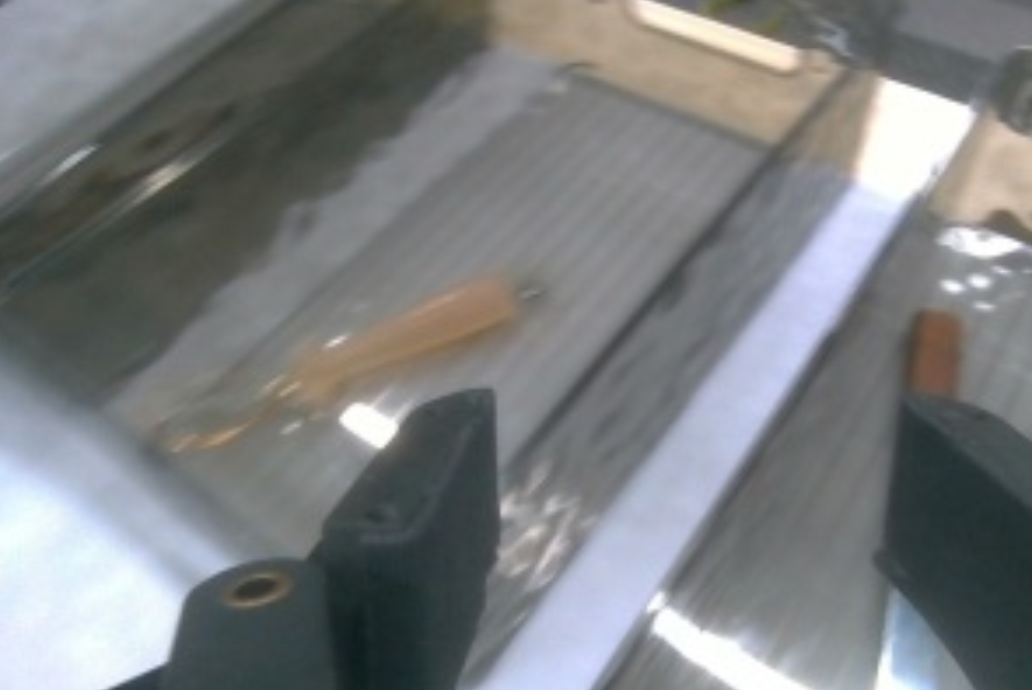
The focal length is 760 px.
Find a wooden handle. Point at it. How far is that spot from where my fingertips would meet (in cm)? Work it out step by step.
Where the fingertips would meet: at (685, 437), depth ≈ 11.2 cm
Wooden handle: at (470, 309), depth ≈ 26.8 cm
Forward = object depth − fingertip depth = 26.8 − 11.2 = 15.6 cm
Right of the fingertips ≈ -6.3 cm
Down from the fingertips ≈ -3.6 cm
Distance = √(forward² + right² + down²) = √(15.6² + (-6.3)² + (-3.6)²) = 17.2 cm
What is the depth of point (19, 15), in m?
0.329
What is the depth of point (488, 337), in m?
0.279
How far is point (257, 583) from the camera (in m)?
0.066
